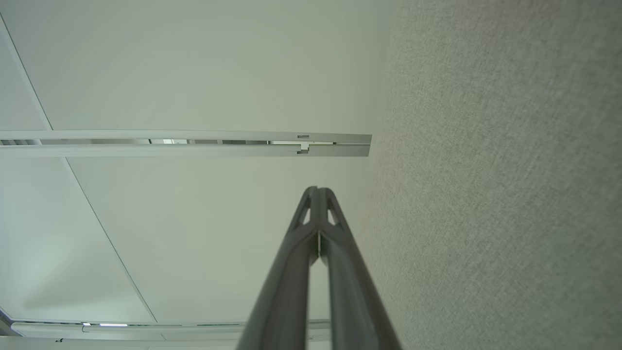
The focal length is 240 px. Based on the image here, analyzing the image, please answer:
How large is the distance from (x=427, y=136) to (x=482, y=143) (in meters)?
0.071

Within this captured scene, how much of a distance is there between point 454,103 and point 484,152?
5.4cm

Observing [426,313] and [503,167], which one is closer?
[503,167]

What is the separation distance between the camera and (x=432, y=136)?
226 mm

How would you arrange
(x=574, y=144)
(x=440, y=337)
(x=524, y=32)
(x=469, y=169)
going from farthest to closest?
(x=440, y=337)
(x=469, y=169)
(x=524, y=32)
(x=574, y=144)

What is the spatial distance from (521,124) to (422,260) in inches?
6.30

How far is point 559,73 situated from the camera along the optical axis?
0.114 meters

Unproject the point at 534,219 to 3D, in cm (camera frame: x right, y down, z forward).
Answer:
(12.5, 2.6, 12.9)

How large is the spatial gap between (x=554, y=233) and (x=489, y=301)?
71 millimetres

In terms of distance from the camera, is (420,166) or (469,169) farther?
(420,166)

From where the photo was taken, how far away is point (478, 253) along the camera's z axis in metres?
0.168

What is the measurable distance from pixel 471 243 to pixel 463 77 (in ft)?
0.420

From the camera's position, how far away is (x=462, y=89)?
185mm

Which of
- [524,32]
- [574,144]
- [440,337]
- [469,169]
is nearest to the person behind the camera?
[574,144]

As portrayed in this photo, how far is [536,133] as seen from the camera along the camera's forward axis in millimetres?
127

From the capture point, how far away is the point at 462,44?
18.5 cm

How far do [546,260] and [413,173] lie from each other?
0.492ft

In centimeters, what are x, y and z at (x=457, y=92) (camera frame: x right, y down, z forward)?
(12.0, -6.5, 19.2)

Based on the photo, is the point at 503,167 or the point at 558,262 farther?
the point at 503,167

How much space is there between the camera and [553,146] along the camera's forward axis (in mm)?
118

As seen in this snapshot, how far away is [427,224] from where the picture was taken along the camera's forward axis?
23.4 cm

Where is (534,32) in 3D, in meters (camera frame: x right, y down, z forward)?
(0.125, -0.078, 0.126)

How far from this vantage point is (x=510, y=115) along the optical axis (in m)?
0.144
